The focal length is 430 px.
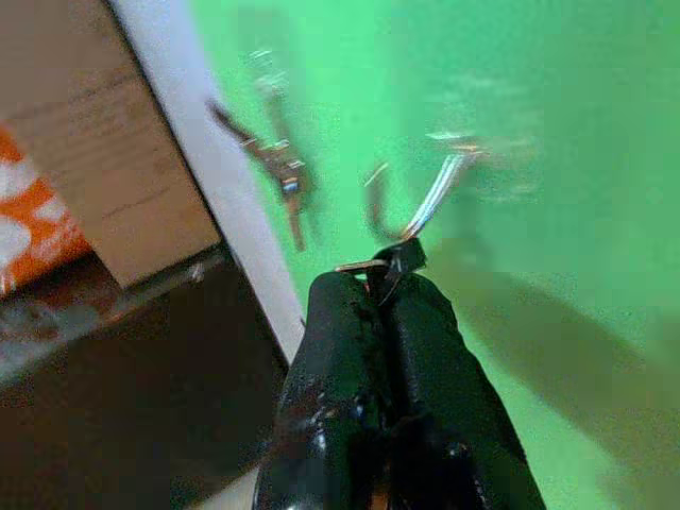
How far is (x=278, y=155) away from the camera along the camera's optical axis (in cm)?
16.3

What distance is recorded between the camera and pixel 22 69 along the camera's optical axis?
1.485ft

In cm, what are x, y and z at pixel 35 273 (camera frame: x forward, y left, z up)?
(65.7, 47.0, -3.3)

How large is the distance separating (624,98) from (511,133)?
1.8 centimetres

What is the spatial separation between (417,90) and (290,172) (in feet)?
0.25

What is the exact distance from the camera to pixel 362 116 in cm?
11.5

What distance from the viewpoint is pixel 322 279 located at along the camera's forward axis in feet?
0.28

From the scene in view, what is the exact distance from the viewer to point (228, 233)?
55.3 centimetres

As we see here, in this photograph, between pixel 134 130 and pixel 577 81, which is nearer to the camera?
pixel 577 81

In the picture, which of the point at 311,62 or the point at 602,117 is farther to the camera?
the point at 311,62

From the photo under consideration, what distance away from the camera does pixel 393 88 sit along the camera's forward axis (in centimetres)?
9.8

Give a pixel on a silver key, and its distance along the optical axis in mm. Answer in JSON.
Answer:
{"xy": [427, 207], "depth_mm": 98}

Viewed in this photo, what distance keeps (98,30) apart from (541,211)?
21.41 inches

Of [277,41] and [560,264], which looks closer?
[560,264]

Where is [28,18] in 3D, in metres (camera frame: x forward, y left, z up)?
(0.439, 0.320, 0.239)

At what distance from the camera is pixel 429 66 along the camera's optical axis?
0.09 metres

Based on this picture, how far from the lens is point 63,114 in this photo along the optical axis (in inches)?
18.94

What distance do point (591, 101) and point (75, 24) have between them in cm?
55.2
